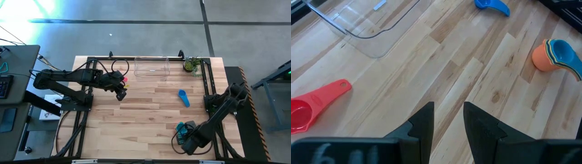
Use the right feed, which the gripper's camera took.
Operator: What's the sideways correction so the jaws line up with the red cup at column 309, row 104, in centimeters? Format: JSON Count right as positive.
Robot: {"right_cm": -24.4}
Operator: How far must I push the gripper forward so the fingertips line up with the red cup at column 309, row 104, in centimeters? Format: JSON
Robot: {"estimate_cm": 13.8}
